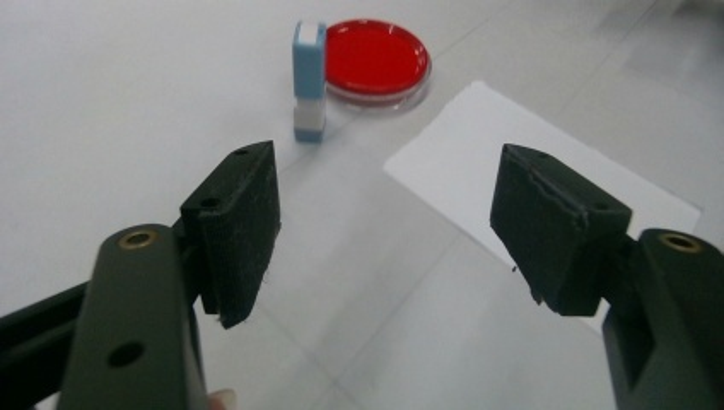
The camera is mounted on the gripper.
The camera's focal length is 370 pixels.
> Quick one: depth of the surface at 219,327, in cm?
Depth: 15.3cm.
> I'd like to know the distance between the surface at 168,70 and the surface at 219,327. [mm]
Approximately 175mm.
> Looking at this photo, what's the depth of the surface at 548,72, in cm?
26.6cm from the camera.
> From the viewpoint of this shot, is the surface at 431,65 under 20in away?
yes
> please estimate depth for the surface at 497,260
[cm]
That's 18.0cm.
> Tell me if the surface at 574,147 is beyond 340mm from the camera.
no
